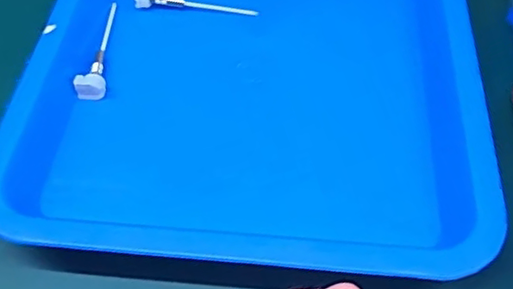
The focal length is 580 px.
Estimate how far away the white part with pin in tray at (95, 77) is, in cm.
37.6
